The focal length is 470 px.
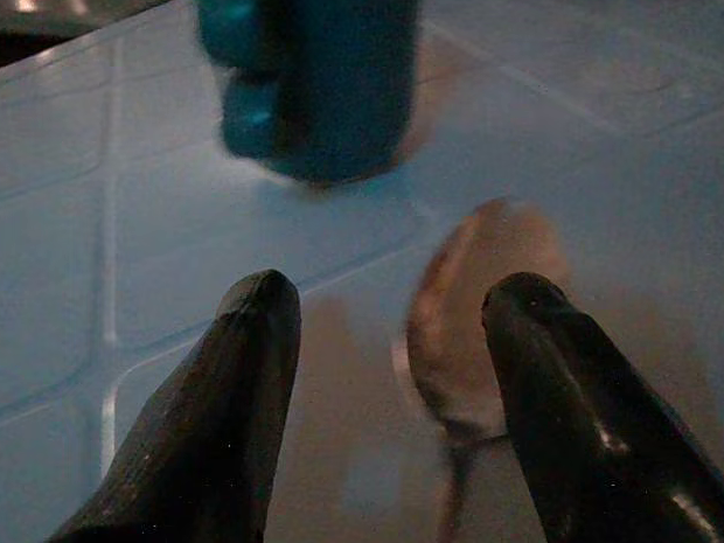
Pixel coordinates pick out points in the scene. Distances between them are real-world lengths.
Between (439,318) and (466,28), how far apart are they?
0.248 m

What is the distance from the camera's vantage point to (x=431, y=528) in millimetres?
88

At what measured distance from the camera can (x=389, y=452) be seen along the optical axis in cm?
9.8

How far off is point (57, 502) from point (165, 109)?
18.9 centimetres

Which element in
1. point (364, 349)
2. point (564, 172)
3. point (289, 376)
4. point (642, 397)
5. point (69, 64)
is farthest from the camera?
point (69, 64)

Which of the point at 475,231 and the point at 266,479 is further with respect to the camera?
the point at 475,231

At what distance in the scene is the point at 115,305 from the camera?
0.137m

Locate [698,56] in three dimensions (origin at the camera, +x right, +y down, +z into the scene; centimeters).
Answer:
(17.7, -11.3, 24.9)

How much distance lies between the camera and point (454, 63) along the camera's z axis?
25.6 cm

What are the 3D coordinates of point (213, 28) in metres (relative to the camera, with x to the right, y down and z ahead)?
(-0.037, -0.061, 0.117)

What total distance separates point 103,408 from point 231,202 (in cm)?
8.2

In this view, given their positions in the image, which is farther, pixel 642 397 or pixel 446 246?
pixel 446 246

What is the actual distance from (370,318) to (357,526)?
0.049 meters

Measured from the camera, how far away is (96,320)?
5.24 inches

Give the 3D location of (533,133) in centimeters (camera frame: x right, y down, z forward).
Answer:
(7.1, -5.8, 19.8)

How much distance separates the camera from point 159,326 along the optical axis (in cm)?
13.0

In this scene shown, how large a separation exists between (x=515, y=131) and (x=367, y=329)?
0.125 m

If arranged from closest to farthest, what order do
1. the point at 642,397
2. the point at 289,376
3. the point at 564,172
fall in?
1. the point at 642,397
2. the point at 289,376
3. the point at 564,172

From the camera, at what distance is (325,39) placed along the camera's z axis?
132mm

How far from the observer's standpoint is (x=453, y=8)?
33.1 cm

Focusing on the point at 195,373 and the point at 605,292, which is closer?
the point at 195,373

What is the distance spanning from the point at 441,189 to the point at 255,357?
117 mm

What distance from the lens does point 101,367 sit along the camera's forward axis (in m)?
0.122
